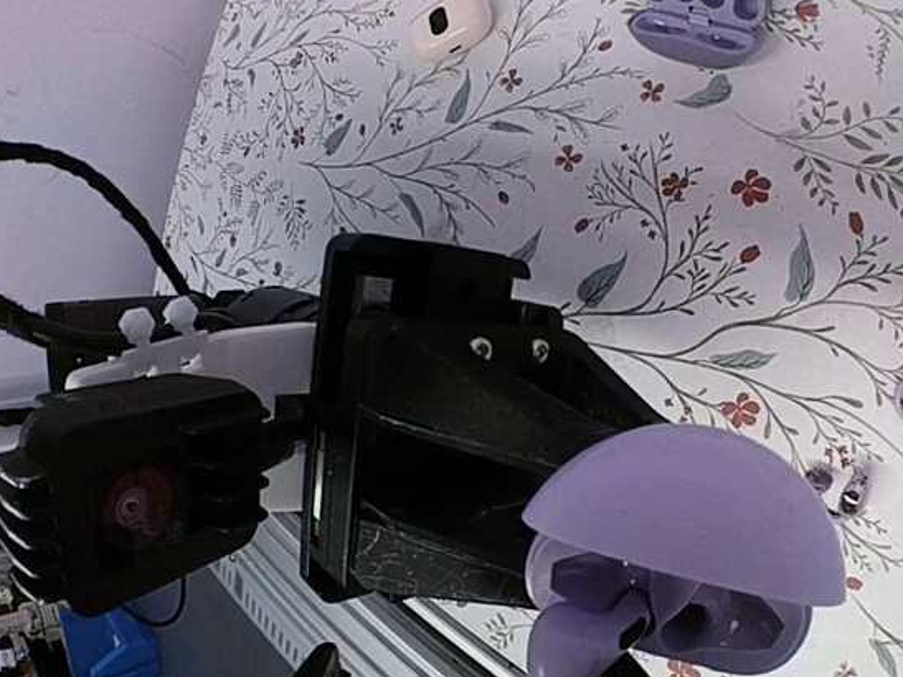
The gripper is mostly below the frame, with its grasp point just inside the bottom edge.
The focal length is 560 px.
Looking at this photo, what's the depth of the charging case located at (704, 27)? ~19.9 centimeters
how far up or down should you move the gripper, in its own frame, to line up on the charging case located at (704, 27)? up: 14.3 centimeters
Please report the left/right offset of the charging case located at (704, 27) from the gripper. right: 10.8 centimeters
